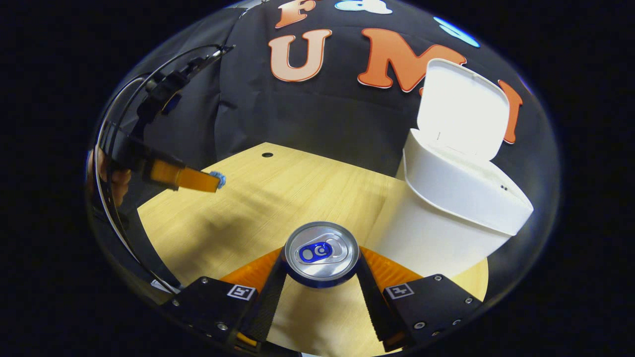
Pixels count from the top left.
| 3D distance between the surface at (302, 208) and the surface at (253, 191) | 18.6 cm |
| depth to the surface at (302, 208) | 47.1 cm |
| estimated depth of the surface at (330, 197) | 53.4 cm |
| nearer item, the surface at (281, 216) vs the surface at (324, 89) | the surface at (281, 216) |
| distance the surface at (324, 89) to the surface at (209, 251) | 75.2 cm |
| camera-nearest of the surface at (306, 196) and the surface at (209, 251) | the surface at (209, 251) |
